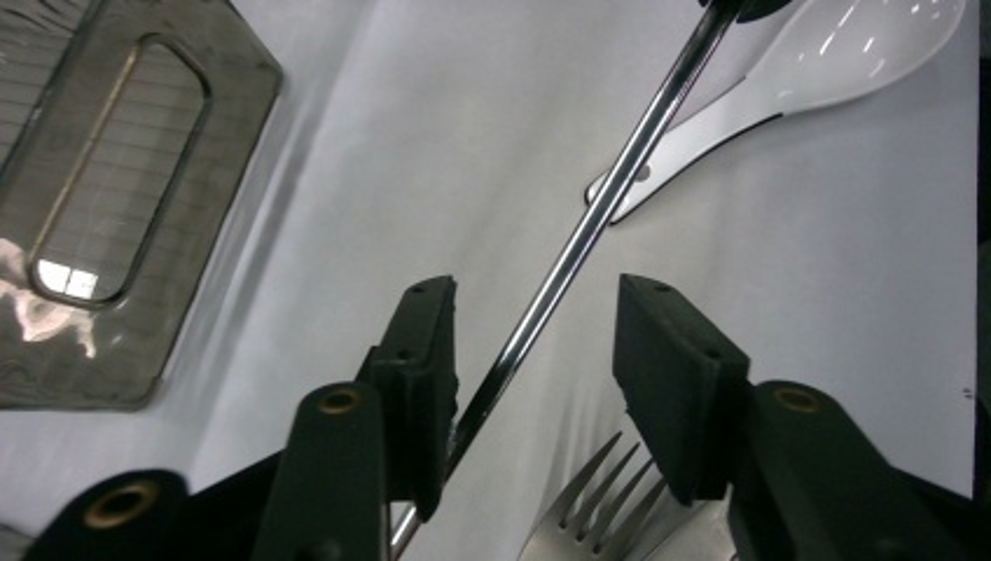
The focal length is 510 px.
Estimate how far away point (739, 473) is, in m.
0.07
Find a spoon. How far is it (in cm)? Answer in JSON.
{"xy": [851, 43], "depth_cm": 17.5}
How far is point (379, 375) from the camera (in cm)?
7.1
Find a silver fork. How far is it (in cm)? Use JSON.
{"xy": [562, 541], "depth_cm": 15.3}
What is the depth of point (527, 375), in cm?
16.8
